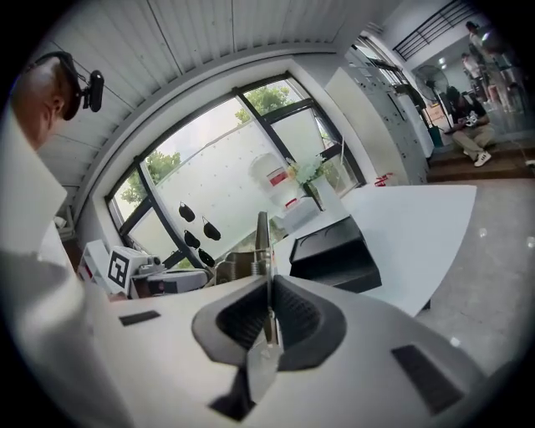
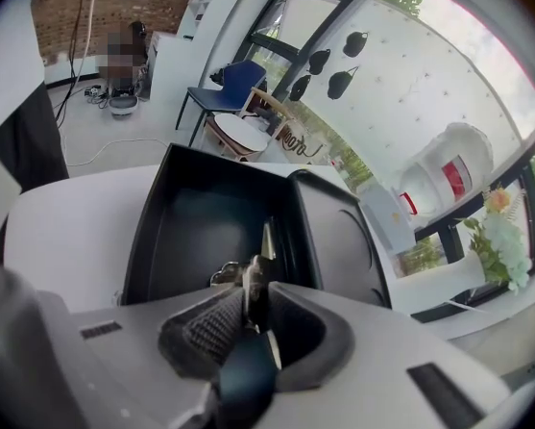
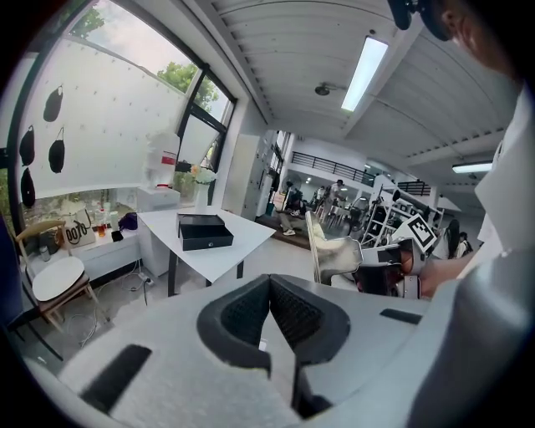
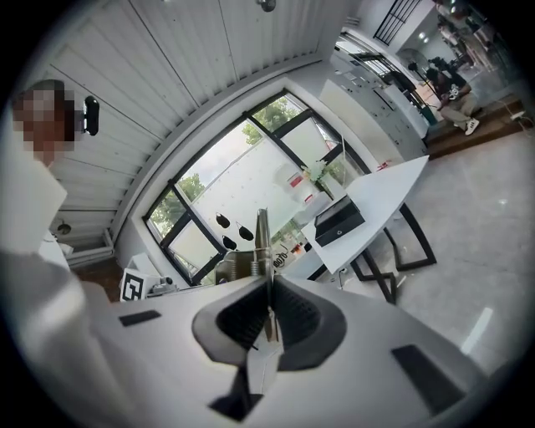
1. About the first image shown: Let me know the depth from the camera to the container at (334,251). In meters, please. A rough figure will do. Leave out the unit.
0.3
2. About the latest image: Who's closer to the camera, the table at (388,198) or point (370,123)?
table at (388,198)
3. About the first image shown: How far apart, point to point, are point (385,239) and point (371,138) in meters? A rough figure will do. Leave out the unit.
1.6
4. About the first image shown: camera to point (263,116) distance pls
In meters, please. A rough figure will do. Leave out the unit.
1.4
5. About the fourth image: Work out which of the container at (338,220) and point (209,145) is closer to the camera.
container at (338,220)
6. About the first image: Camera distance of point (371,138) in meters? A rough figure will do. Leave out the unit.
1.2
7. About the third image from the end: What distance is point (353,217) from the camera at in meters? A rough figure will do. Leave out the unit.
0.2
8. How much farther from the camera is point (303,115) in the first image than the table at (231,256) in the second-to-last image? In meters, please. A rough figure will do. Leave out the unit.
1.1
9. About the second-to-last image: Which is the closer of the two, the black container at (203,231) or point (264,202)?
black container at (203,231)
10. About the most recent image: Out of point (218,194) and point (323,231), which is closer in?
point (323,231)
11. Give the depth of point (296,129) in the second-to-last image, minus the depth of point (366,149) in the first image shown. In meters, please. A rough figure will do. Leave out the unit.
1.6
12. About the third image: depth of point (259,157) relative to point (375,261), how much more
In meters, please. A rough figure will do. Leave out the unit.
2.0
